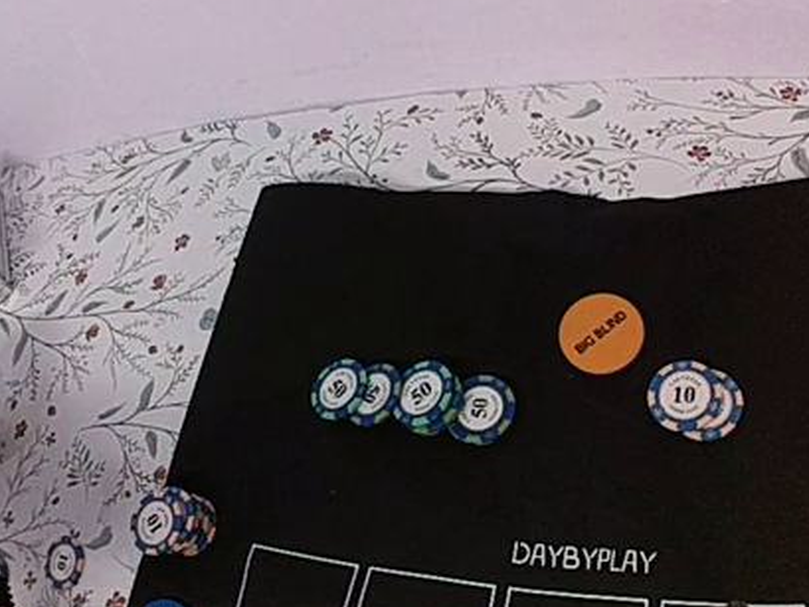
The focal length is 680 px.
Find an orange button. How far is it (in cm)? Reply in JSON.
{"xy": [602, 331], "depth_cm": 36.7}
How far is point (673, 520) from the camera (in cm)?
30.2
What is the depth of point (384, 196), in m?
0.465
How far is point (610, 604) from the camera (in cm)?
29.3
